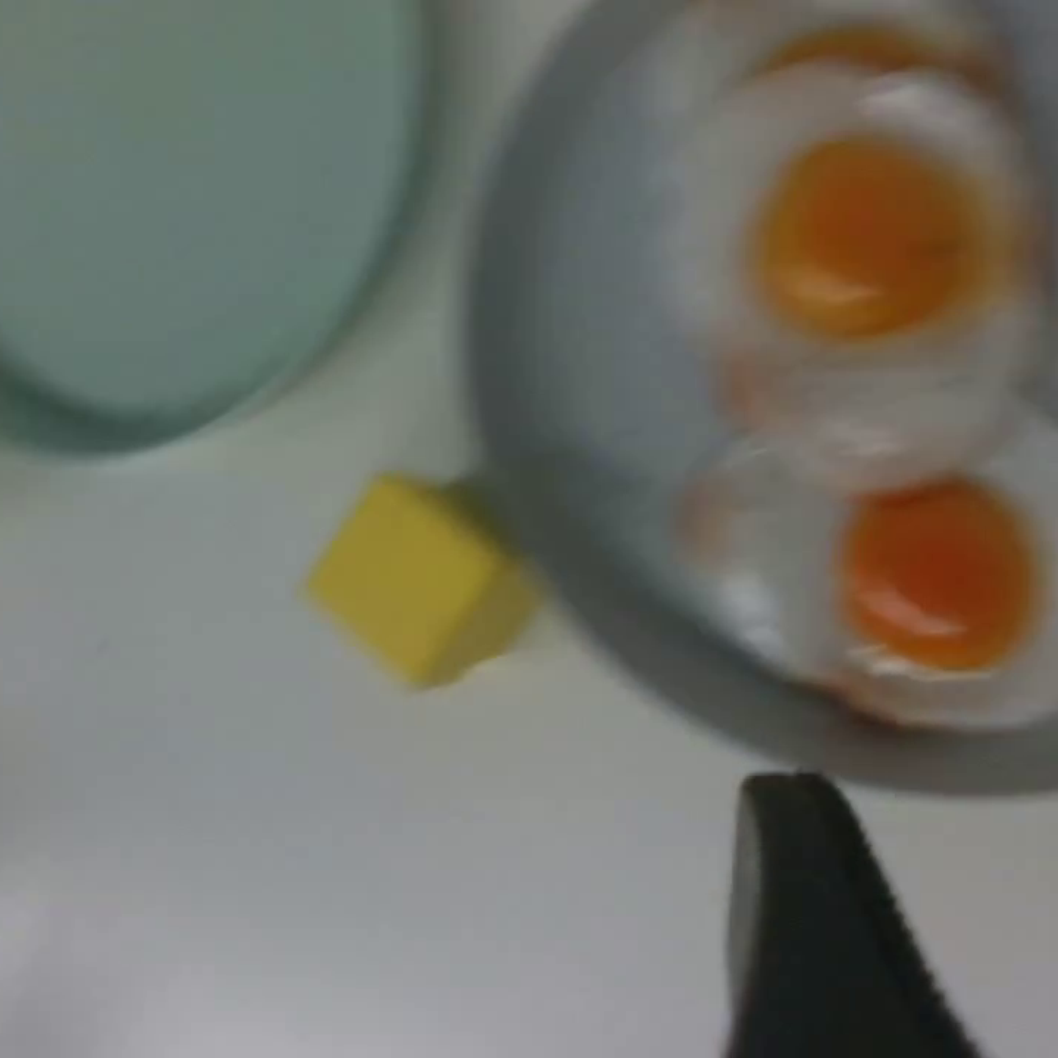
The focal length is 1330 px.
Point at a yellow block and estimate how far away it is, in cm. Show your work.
Pixel: (422, 582)
Edge pixels: (349, 515), (502, 653)
Span in the image = √((502 − 349)² + (653 − 515)²) = 206 px
Physical span ≈ 4.5 cm
Distance from the camera = focal length × physical span / span in the image = 1330 × 4.5 / 206 = 29.1 cm
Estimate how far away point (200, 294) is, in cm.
34.9
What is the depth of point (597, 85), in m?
0.292
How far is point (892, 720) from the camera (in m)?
0.263
